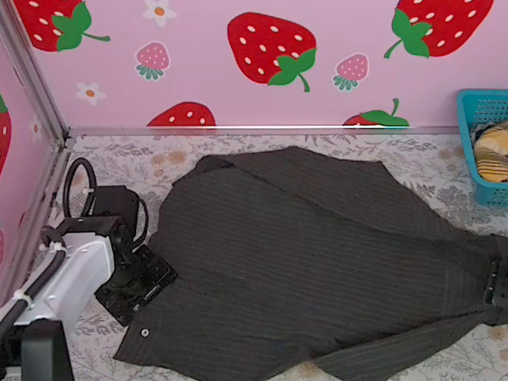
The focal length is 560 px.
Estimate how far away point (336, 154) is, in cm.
119.4
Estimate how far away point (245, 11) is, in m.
1.062
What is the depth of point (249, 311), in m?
0.956
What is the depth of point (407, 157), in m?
1.190
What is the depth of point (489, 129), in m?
1.106
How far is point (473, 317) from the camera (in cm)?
91.6
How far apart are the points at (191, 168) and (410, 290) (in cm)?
50.8
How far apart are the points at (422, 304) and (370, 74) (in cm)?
48.3
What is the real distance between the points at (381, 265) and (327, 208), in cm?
15.3
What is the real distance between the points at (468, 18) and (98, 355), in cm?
89.2
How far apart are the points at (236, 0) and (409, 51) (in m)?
0.355
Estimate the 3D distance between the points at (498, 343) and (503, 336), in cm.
1.5
